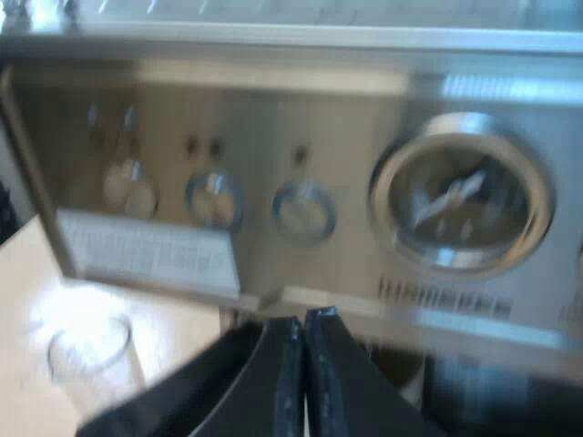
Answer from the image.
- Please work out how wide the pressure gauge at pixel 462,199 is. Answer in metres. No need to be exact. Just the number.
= 0.05
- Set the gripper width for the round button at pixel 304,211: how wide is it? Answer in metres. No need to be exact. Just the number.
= 0.02
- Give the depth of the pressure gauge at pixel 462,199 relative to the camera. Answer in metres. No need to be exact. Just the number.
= 0.15
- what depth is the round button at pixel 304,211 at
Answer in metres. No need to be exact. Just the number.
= 0.17
